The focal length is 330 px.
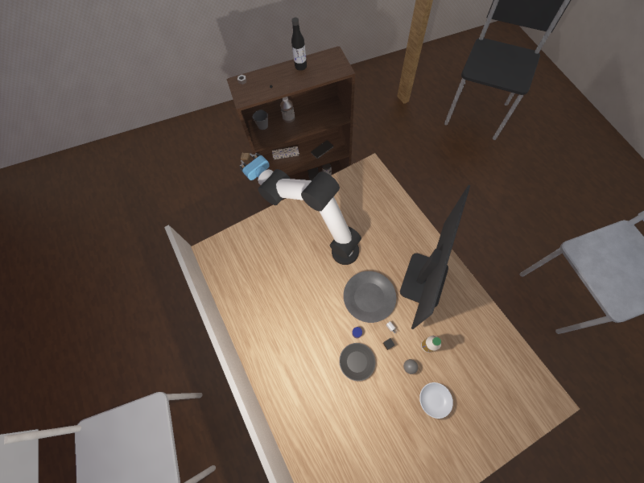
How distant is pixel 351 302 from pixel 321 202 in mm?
519

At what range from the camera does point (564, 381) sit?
6.169 ft

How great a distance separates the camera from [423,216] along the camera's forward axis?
5.308ft

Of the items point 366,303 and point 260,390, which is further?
point 366,303

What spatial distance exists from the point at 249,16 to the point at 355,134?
1.111 metres

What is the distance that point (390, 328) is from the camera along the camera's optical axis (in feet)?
4.549

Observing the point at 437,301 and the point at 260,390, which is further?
the point at 437,301

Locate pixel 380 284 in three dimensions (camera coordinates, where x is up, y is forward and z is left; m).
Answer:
(-0.192, 1.485, -0.260)

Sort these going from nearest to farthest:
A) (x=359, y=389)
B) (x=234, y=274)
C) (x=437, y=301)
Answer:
(x=359, y=389) → (x=437, y=301) → (x=234, y=274)

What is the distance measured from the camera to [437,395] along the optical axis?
1.299 metres

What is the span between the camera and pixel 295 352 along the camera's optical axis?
139.6cm

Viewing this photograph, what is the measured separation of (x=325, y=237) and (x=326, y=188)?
468 mm

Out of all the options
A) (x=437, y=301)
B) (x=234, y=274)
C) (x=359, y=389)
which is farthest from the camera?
(x=234, y=274)

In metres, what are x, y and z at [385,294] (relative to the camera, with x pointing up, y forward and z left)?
(-0.233, 1.468, -0.279)

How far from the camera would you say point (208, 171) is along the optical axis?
259.1 centimetres

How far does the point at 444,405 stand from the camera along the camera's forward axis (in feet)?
4.206

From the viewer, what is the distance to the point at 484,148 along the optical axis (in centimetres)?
254.4

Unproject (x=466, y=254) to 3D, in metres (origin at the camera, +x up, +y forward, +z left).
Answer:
(-0.088, 2.211, -0.960)

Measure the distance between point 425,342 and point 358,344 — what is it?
0.870 ft

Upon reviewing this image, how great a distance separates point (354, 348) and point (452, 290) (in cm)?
50.2

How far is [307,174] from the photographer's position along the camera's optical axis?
2515 millimetres

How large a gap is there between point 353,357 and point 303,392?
247 mm
